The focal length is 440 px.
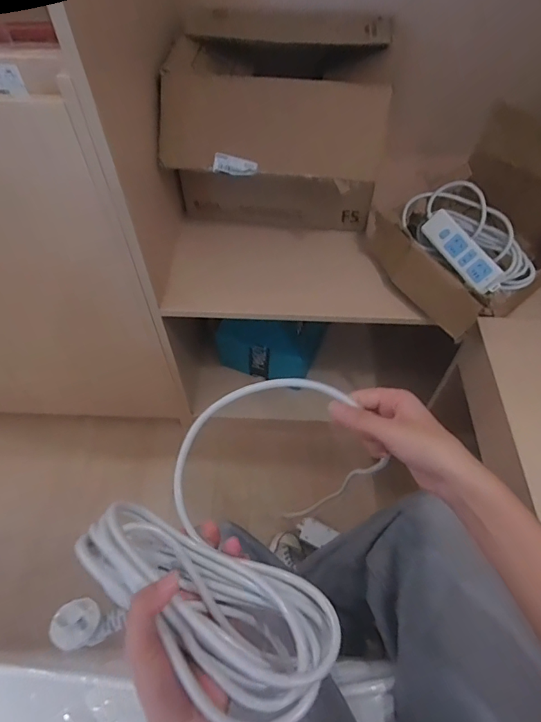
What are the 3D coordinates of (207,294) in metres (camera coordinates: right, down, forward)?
(-0.123, -0.132, 0.870)

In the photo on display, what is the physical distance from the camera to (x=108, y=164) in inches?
23.02

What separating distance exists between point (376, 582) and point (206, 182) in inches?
30.54

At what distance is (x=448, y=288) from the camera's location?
0.743 metres

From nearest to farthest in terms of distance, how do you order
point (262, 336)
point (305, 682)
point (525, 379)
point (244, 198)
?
point (305, 682)
point (525, 379)
point (244, 198)
point (262, 336)

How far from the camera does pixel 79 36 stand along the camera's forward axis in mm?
803

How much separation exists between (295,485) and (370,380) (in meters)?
0.370

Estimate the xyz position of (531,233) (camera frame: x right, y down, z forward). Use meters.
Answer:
(0.493, -0.240, 0.830)

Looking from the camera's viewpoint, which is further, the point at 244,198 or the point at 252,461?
the point at 252,461

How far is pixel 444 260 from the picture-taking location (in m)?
0.796

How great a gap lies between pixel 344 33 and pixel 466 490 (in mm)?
841

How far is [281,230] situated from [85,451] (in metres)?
0.763

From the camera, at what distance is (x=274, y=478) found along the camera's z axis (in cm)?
107.5

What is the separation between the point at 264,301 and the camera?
34.69 inches

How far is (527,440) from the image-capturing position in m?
0.654

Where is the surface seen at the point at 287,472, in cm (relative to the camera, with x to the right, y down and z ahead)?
(4.1, 26.9, 106.3)

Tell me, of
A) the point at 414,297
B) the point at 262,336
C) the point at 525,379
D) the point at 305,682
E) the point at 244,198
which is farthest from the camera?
the point at 262,336

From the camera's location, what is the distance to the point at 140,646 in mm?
301

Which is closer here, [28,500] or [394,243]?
[394,243]

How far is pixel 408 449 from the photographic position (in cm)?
36.7

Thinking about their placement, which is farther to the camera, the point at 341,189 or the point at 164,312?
the point at 164,312

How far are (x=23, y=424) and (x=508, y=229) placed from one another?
3.990ft

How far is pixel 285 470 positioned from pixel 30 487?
0.640 meters
